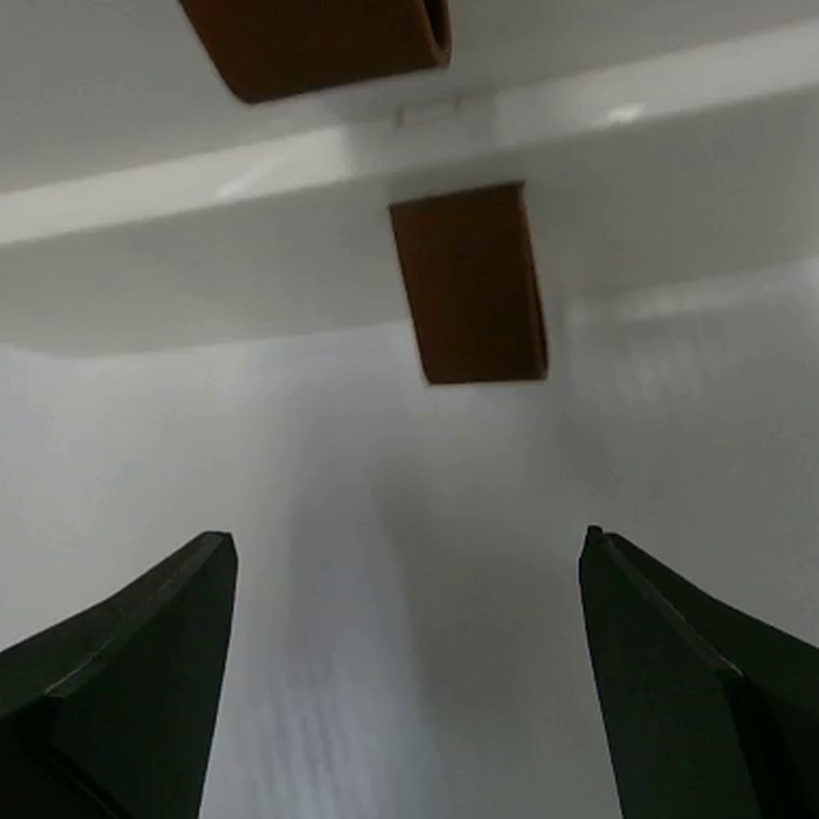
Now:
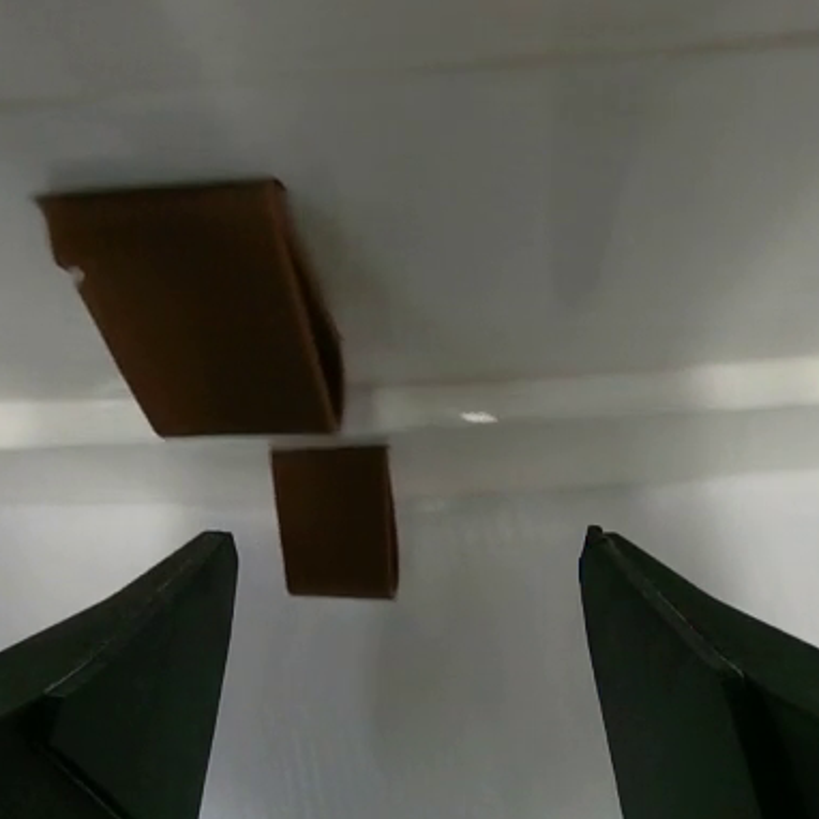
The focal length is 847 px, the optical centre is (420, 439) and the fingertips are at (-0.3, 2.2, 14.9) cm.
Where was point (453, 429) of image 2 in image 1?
[597, 140]
